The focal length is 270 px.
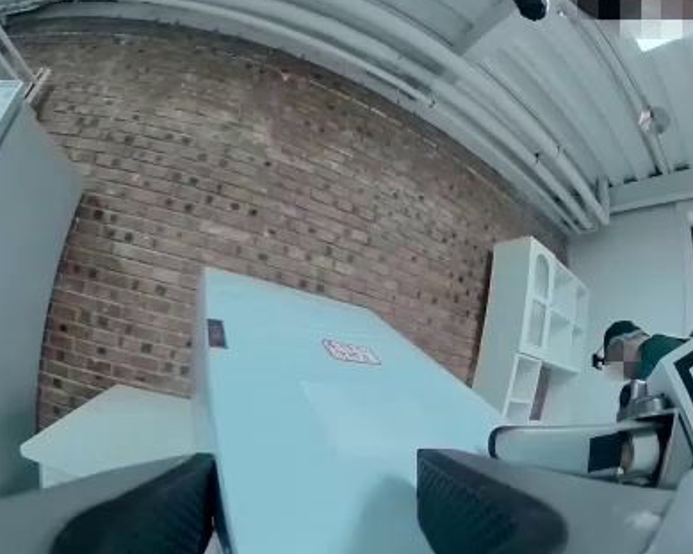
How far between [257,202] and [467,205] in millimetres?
1292

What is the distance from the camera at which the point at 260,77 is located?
3.934 ft

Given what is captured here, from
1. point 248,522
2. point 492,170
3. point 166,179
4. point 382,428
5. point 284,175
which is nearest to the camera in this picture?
point 248,522

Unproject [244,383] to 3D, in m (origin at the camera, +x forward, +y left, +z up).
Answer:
(0.098, 0.041, -0.043)

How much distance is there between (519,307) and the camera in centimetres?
138.1

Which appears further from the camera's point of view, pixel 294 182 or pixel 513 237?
pixel 513 237

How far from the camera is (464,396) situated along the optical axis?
0.532ft

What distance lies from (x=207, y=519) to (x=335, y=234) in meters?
1.224

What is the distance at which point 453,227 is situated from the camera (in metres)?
1.602

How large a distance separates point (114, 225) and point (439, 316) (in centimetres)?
160.6

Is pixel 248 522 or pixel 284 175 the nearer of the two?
pixel 248 522

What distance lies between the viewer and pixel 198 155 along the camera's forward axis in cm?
102.4

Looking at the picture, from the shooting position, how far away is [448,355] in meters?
1.466

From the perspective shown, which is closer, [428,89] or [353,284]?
[353,284]

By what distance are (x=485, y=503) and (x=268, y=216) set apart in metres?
1.177

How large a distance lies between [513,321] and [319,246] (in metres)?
1.119

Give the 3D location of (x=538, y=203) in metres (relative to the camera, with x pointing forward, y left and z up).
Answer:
(2.104, -1.639, 0.666)

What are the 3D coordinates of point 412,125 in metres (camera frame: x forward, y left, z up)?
(1.575, -0.407, 0.923)

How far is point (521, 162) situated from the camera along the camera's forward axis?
173.6 cm

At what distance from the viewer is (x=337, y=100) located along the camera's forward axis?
1.368 meters

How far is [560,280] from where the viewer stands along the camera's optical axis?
1.669 metres

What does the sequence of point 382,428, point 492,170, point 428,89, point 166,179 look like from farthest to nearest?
point 492,170, point 428,89, point 166,179, point 382,428

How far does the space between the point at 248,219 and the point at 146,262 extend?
444 millimetres
